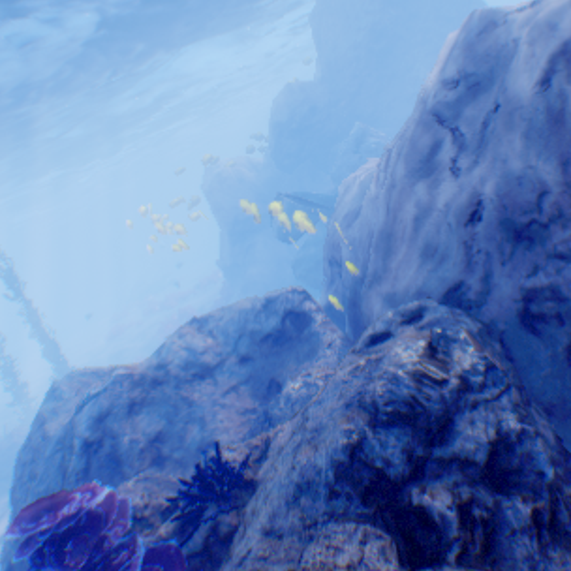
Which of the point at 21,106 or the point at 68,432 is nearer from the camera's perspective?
the point at 68,432

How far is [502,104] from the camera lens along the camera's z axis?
5198 millimetres

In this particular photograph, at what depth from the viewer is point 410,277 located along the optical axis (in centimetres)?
595

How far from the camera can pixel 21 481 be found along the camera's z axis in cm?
986

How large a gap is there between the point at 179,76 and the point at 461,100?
32.1m

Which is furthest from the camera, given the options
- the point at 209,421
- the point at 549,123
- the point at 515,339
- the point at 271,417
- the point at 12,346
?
the point at 12,346

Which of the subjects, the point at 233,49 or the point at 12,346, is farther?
the point at 12,346

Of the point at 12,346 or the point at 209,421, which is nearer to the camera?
the point at 209,421

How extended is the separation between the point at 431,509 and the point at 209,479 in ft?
6.67

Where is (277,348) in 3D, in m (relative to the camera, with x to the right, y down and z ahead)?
(-0.10, 0.79, 8.83)

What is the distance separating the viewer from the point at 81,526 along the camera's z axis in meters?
4.89

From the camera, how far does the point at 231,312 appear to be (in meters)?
9.63

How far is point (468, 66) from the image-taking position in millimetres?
6121

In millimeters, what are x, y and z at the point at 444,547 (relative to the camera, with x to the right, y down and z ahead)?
(769, 1199, 3163)

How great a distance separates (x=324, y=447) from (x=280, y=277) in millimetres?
23971

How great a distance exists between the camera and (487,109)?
5651 millimetres

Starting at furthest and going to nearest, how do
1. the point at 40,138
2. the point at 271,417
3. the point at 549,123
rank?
the point at 40,138 > the point at 271,417 > the point at 549,123

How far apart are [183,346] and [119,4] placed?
618 inches

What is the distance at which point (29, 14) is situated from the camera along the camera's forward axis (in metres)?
17.3

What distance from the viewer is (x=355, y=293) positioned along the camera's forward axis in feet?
28.3

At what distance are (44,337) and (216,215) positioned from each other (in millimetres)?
9312

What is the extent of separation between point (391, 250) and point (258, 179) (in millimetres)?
24877

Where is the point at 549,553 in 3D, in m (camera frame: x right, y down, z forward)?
(1.23, 1.19, 3.05)
